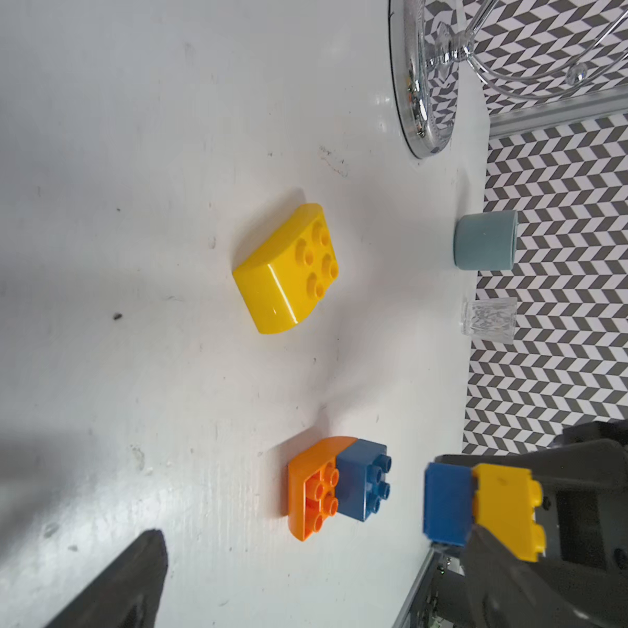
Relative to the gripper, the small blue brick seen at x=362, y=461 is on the right.
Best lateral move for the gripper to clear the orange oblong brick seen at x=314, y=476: left.
